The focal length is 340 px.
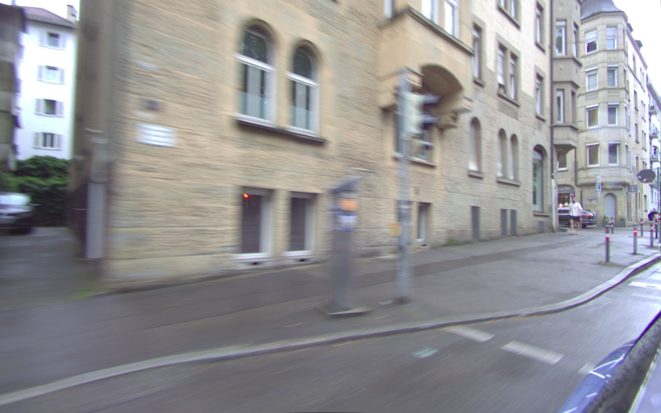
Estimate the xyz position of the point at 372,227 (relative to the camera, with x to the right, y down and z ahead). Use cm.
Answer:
(117, 60, 855)

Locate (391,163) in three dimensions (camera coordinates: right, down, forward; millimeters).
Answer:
(1717, -986, 8991)

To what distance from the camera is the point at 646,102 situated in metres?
36.6

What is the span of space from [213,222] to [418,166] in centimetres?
627

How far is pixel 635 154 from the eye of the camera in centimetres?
3131

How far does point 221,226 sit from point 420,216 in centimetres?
674

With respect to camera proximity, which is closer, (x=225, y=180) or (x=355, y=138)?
(x=225, y=180)

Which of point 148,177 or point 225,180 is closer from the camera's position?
point 148,177

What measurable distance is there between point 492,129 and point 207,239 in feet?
37.7

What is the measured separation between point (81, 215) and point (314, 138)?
5590mm

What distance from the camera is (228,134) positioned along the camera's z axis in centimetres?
620

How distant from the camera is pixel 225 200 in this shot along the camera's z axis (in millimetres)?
6119

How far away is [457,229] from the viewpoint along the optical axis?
11136mm

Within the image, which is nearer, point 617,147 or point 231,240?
point 231,240

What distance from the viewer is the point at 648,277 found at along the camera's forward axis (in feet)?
23.9

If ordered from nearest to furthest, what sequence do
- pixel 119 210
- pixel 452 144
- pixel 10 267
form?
pixel 119 210, pixel 10 267, pixel 452 144

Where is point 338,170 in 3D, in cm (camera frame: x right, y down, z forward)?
(30, -71, 791)

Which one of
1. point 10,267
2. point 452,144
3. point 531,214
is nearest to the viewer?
point 10,267

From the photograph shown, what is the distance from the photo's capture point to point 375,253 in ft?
28.3

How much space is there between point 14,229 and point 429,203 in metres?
13.8

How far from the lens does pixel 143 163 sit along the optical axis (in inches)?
208

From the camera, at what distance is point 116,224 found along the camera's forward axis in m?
5.00

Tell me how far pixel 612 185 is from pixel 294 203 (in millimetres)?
32544
